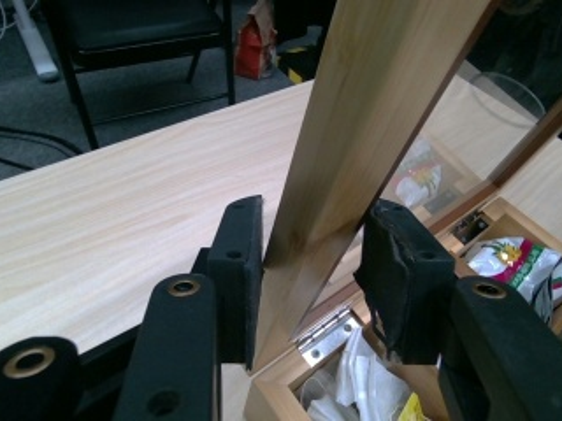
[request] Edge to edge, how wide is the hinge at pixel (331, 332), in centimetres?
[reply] 1.5
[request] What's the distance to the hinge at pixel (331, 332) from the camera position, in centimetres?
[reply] 20.2
